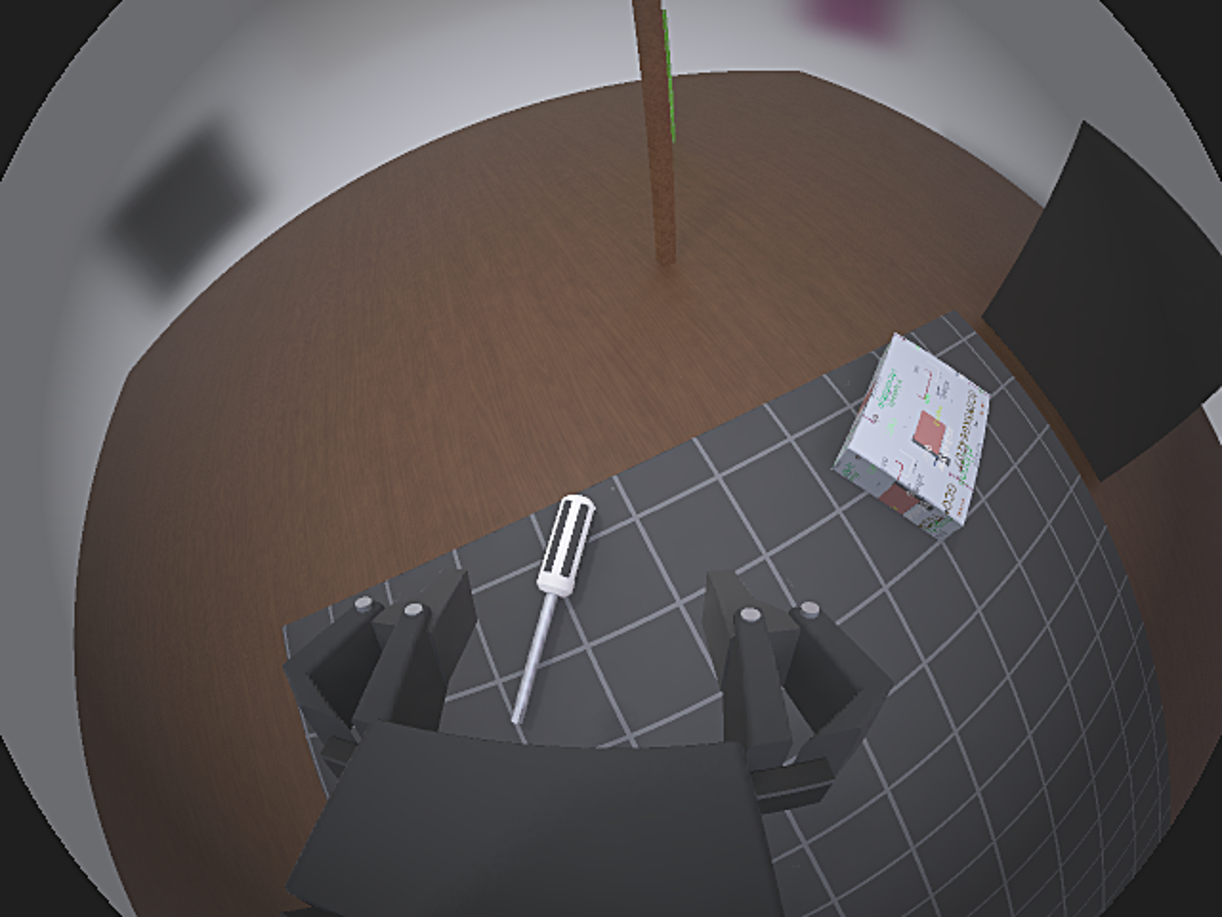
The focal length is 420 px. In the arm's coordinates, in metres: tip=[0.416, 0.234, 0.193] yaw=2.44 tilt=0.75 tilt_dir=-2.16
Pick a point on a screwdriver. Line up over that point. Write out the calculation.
Screwdriver: at (556, 579)
Where the gripper would land, going straight down: (624, 625)
Gap right in the image: about -0.034 m
Gap up in the image: about 0.023 m
Image right, in the arm's axes = (cos(yaw), sin(yaw)) = (cos(2.44), sin(2.44)) = (-0.764, 0.645)
Image up, in the arm's axes = (-sin(yaw), cos(yaw)) = (-0.645, -0.764)
Move = gap right * image right + gap up * image up = -0.034 * (-0.764, 0.645) + 0.023 * (-0.645, -0.764) = (0.011, -0.040) m
Goal = tip + move = (0.416, 0.234) + (0.011, -0.040) = (0.427, 0.194) m
Length of the move = sqrt(0.011^2 + (-0.040)^2) = 0.041 m
Already lined up (within 0.02 m)? 0.041 >= 0.02, so no
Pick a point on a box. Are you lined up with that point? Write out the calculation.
Box: at (917, 438)
Where the gripper would land, going straight down: (624, 625)
Gap right in the image: about 0.189 m
Gap up in the image: about 0.092 m
Image right, in the arm's axes = (cos(yaw), sin(yaw)) = (cos(2.44), sin(2.44)) = (-0.764, 0.645)
Image up, in the arm's axes = (-sin(yaw), cos(yaw)) = (-0.645, -0.764)
Move = gap right * image right + gap up * image up = 0.189 * (-0.764, 0.645) + 0.092 * (-0.645, -0.764) = (-0.204, 0.052) m
Goal = tip + move = (0.416, 0.234) + (-0.204, 0.052) = (0.212, 0.286) m
Length of the move = sqrt((-0.204)^2 + 0.052^2) = 0.211 m
Lined up (within 0.02 m)? 0.211 >= 0.02, so no
